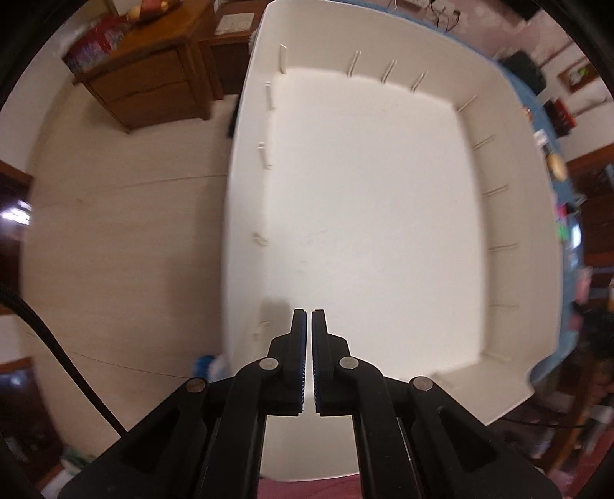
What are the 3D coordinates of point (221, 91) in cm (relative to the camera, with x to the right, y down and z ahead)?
(-46.4, -88.2, 97.0)

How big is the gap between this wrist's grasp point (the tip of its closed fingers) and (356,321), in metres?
0.085

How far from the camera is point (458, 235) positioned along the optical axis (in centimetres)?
21.8

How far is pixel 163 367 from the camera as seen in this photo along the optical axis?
0.901 m

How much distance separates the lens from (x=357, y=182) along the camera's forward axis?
8.16 inches

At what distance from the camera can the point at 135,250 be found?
917 millimetres

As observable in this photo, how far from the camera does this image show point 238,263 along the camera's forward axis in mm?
126

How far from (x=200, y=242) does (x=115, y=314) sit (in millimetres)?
619

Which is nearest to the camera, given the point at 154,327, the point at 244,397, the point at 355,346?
the point at 244,397

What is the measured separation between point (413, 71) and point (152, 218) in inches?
45.10

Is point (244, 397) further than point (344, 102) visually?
No

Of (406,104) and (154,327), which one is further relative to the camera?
(154,327)

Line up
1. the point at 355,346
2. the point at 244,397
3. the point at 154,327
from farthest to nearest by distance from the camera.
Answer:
the point at 154,327
the point at 355,346
the point at 244,397

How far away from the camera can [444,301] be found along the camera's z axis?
0.213 metres

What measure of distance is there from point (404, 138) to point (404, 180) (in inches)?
2.07

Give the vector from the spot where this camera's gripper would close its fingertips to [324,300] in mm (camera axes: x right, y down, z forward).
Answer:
(14, 2, 68)

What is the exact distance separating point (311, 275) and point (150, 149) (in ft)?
4.165

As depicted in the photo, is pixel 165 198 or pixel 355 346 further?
pixel 165 198

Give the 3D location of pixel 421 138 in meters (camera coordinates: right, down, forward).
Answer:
(0.127, -0.133, 0.219)

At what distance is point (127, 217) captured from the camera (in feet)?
3.009

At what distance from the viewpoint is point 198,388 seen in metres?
0.064

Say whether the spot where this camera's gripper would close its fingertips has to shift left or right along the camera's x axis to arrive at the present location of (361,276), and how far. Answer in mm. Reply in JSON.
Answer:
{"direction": "right", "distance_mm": 47}

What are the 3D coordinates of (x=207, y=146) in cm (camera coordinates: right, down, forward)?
(-49.8, -54.6, 100.4)

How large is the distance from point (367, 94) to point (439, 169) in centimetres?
11.6

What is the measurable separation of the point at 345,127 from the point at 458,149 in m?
0.148

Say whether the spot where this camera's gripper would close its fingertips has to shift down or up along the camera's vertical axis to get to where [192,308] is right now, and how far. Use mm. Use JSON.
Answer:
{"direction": "down", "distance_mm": 194}

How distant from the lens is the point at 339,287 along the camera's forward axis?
0.201m
